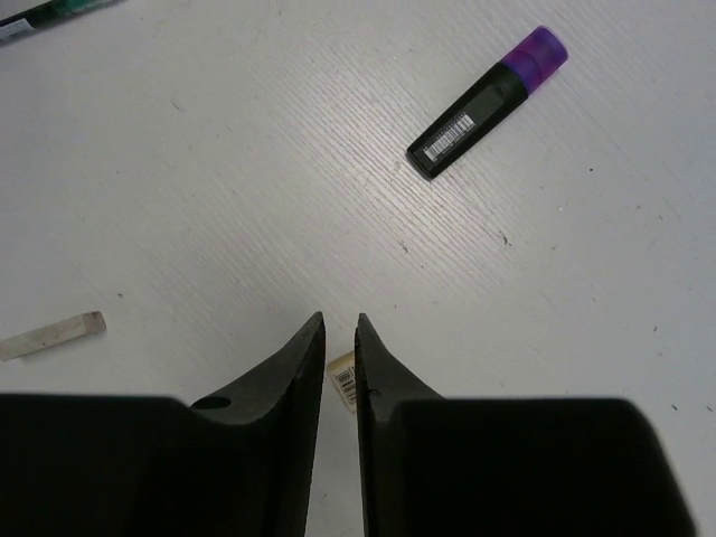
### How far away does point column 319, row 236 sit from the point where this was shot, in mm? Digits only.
267

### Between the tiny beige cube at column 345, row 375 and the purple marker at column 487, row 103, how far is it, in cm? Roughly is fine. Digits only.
18

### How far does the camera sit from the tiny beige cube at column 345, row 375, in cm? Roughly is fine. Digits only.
26

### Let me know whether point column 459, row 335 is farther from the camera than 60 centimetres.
no

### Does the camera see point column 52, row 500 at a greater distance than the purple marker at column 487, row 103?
no

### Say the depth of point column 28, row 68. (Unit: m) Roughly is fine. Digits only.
0.26

